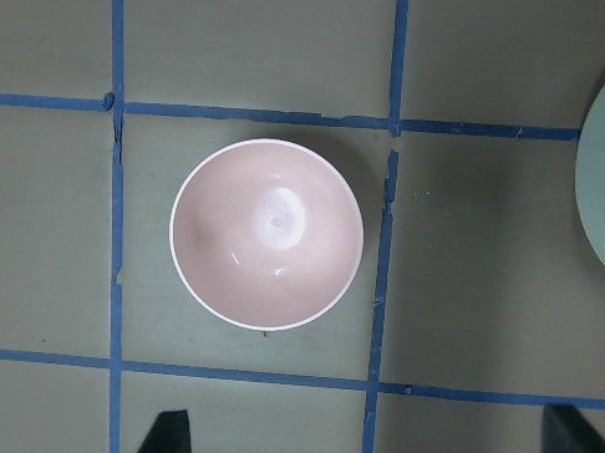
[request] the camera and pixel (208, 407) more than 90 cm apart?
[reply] No
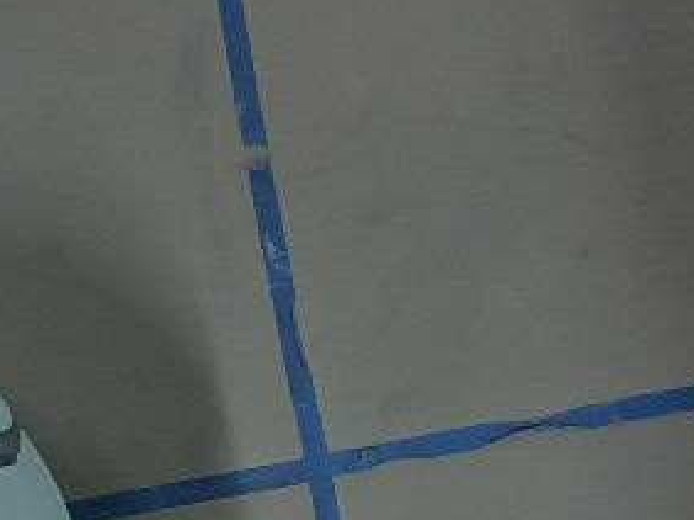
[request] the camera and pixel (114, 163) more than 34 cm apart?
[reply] Yes
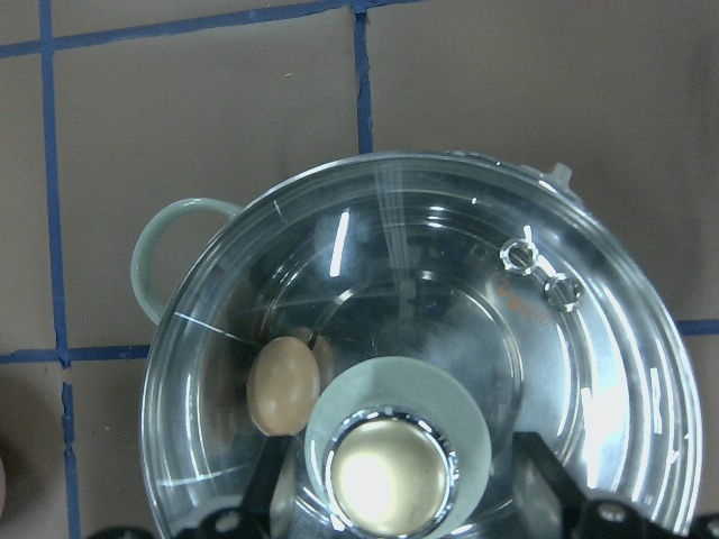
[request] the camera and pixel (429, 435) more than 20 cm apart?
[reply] No
